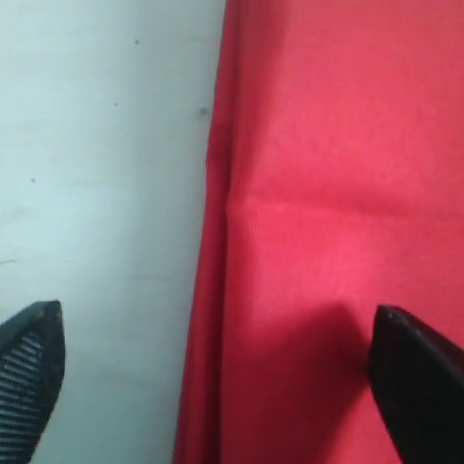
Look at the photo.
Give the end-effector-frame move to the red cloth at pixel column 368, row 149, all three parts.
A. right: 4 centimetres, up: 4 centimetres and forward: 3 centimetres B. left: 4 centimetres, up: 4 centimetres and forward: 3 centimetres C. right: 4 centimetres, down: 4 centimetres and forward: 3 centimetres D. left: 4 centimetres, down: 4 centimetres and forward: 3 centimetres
A
